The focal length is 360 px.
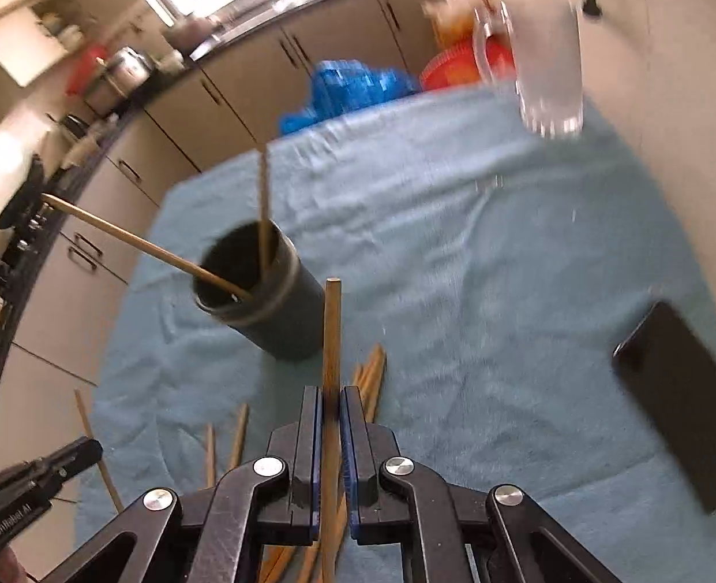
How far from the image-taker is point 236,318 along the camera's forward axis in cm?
23.5

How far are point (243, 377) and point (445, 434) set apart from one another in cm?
19.0

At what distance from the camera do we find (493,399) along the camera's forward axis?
0.765 feet

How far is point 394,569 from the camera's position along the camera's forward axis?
0.615ft

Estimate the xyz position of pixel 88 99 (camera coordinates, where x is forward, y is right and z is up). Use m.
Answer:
(1.082, -1.193, 0.903)

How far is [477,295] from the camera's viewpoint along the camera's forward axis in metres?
0.279

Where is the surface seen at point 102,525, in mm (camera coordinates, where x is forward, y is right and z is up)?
(263, -290, -273)

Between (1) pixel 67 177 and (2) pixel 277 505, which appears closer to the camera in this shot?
(2) pixel 277 505

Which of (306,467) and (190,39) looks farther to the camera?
(190,39)

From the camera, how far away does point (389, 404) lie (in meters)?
0.258

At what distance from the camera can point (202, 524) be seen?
0.196 feet

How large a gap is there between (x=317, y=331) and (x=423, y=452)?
12.7 centimetres

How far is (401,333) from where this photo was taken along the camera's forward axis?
0.936 ft

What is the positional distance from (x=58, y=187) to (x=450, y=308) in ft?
4.982

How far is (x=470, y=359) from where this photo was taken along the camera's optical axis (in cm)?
25.4

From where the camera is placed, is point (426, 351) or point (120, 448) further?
point (120, 448)

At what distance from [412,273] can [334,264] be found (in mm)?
80
